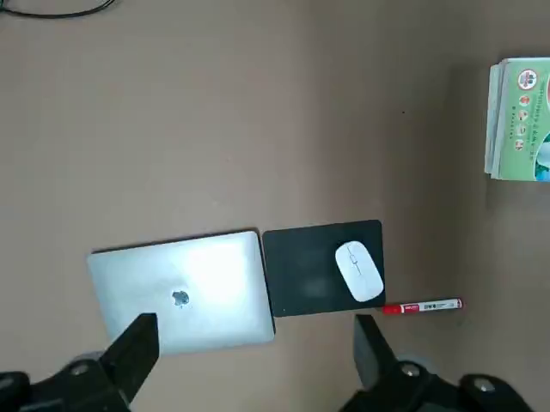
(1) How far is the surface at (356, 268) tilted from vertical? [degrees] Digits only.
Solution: 85
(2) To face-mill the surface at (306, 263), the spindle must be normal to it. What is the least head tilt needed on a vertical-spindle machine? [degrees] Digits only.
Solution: 1
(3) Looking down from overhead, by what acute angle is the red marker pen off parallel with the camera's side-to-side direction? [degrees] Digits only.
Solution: 6
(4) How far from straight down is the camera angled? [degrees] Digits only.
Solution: 9
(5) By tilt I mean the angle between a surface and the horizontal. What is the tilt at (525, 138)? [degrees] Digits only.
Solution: 5
